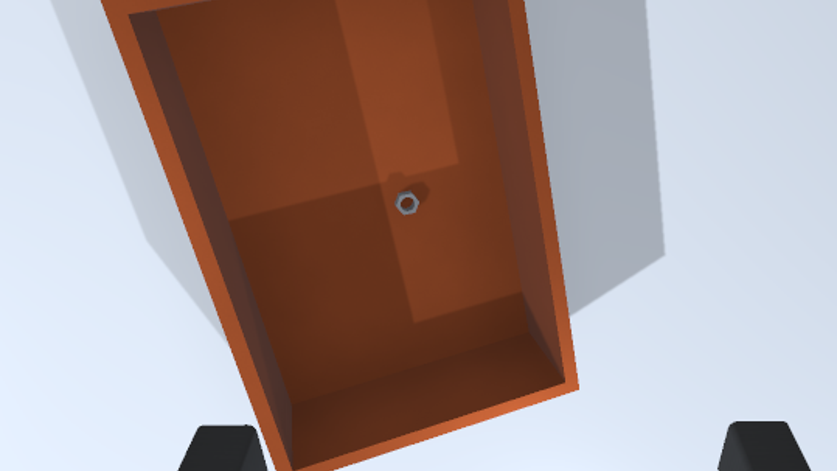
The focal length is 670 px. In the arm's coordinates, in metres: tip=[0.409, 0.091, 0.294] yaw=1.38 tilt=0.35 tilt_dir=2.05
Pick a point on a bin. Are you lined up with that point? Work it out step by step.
Bin: at (325, 170)
Spot straight below the gripper: (366, 173)
Offset right in the image ≈ -0.018 m
Offset up in the image ≈ 0.003 m
Image right, in the arm's axes = (cos(yaw), sin(yaw)) = (cos(1.38), sin(1.38)) = (0.190, 0.982)
Image up, in the arm's axes = (-sin(yaw), cos(yaw)) = (-0.982, 0.190)
Move = offset right × image right + offset up × image up = -0.018 × (0.190, 0.982) + 0.003 × (-0.982, 0.190) = (-0.006, -0.017) m
New position = tip + move = (0.409, 0.091) + (-0.006, -0.017) = (0.403, 0.074) m
Length of the move = √((-0.006)² + (-0.017)²) = 0.018 m
Lined up (within 0.02 m)? 0.018 < 0.02, so yes
